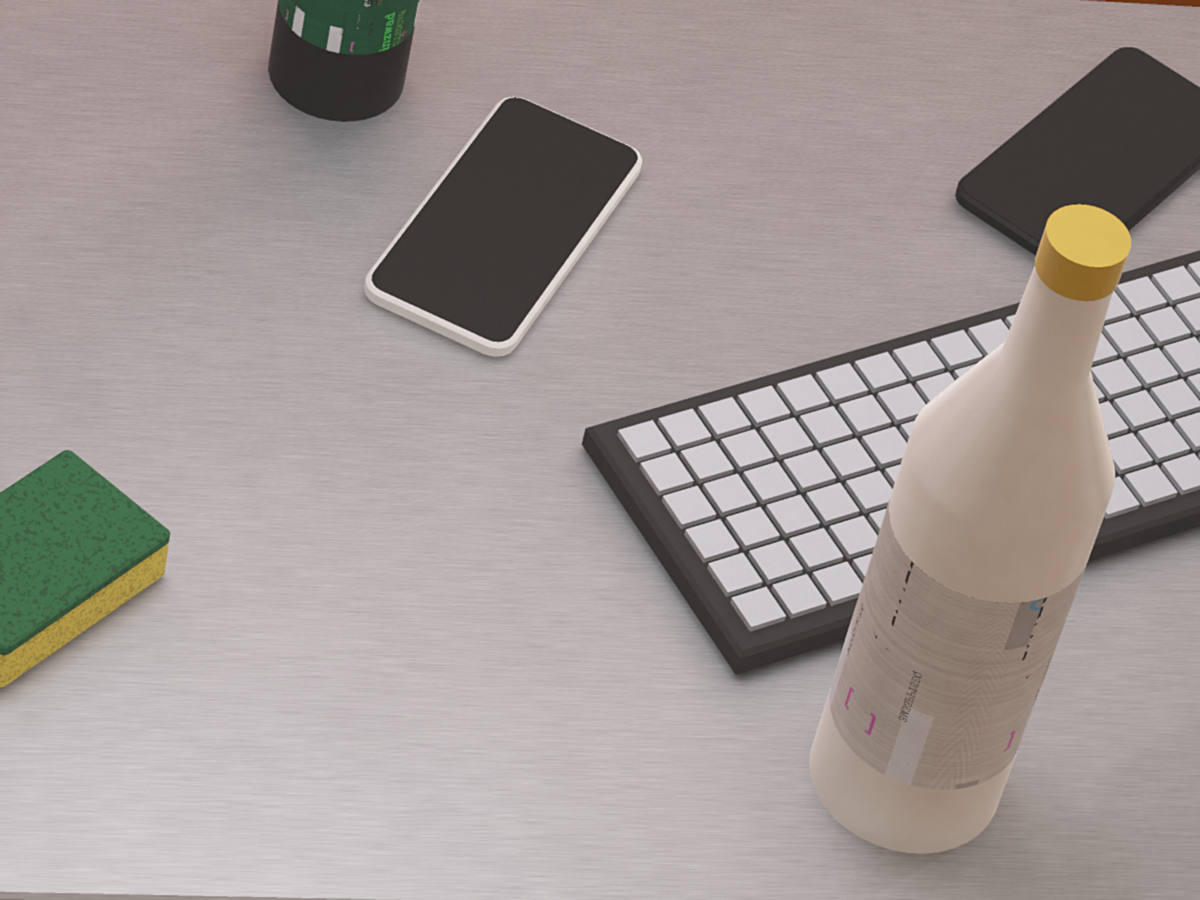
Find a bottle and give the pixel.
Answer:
[976,564]

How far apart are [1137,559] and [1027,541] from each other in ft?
0.874

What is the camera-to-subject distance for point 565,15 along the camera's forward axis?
2.093 meters

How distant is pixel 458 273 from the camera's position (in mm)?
1961

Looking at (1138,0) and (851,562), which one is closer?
(851,562)

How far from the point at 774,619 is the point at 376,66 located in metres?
0.324

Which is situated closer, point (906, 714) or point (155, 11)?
point (906, 714)

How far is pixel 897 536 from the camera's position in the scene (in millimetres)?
1705

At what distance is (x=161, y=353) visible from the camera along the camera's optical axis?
1.914 m

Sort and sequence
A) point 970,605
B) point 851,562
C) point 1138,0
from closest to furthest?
point 970,605 < point 851,562 < point 1138,0

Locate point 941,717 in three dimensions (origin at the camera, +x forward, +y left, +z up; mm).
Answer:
(1742, -127, -100)

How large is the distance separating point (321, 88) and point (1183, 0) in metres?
1.570

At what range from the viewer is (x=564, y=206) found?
1999 millimetres

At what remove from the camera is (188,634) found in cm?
181.6

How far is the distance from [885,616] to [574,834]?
0.153 m

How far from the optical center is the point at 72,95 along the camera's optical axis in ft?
6.585

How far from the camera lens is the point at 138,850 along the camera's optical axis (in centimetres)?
174.3

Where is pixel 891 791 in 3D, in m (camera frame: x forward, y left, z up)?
(1.778, -0.111, -0.130)
